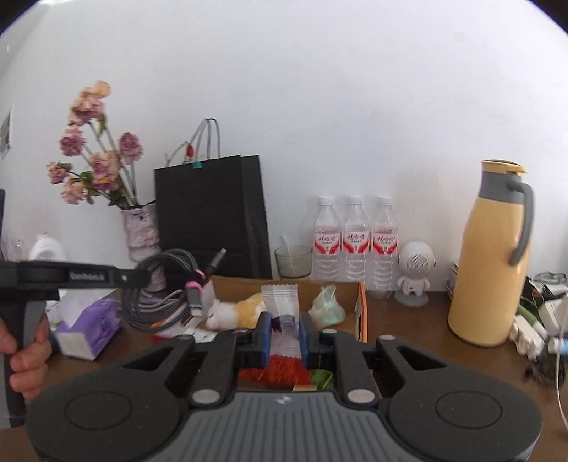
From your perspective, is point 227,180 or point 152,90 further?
point 152,90

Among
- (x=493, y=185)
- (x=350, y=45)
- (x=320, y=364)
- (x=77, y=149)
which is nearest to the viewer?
(x=320, y=364)

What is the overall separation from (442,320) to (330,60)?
0.597 meters

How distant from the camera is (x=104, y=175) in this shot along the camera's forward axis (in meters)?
0.472

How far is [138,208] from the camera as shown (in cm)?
57.7

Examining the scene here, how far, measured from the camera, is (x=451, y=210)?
19.77 inches

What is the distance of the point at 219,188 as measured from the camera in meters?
0.511

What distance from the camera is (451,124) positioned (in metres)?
0.441

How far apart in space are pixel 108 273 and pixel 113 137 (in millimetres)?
700

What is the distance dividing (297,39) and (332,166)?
32.4 cm

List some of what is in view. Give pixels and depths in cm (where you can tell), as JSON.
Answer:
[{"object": "yellow thermos", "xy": [491, 256], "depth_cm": 31.9}, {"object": "black paper bag", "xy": [213, 217], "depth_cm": 53.5}, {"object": "glass", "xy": [293, 261]}, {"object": "pale green toy", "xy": [326, 307], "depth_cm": 45.1}, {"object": "white snack packet", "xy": [280, 301], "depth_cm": 14.4}]

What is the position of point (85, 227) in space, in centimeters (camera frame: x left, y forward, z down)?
(76.3, 79.5, -10.9)

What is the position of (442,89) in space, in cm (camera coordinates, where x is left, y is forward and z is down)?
(-34.6, 41.7, -36.6)

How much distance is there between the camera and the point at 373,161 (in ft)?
1.695

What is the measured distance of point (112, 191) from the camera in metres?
0.573

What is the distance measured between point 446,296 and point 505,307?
0.213 m

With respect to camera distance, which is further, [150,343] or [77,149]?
[77,149]

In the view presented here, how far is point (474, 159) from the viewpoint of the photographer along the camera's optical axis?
44.9cm
